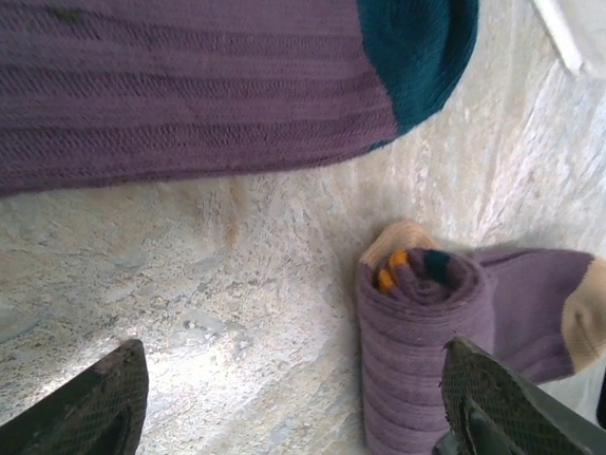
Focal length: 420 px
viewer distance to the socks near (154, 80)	9.4 cm
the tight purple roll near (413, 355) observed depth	14.2 cm
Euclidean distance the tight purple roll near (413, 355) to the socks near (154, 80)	11.6 cm
